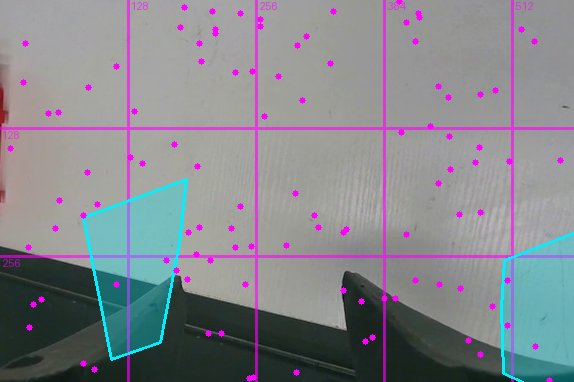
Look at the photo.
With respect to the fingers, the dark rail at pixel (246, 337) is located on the left.
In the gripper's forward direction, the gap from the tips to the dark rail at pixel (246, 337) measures 7.2 cm.
